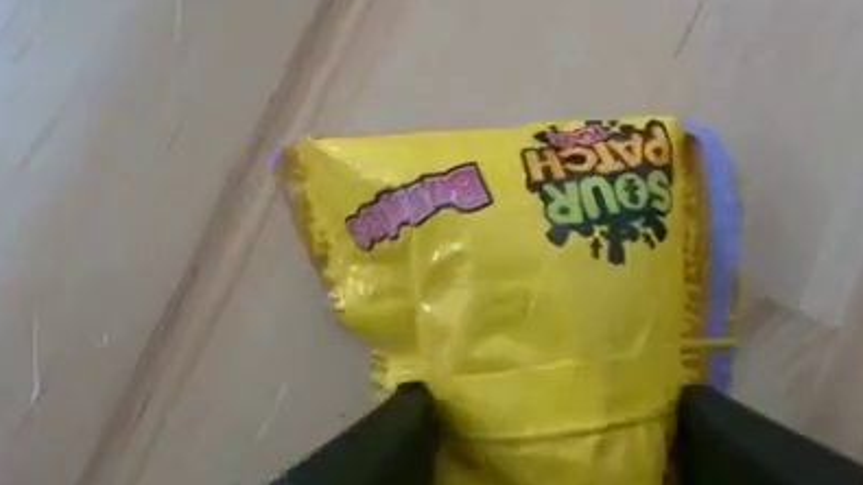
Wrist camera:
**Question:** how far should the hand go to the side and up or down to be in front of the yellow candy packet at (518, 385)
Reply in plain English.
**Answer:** Approximately 0.6 cm to the left and 1.2 cm up.

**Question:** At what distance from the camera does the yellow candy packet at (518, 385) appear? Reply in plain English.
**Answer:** Its depth is about 9.4 cm.

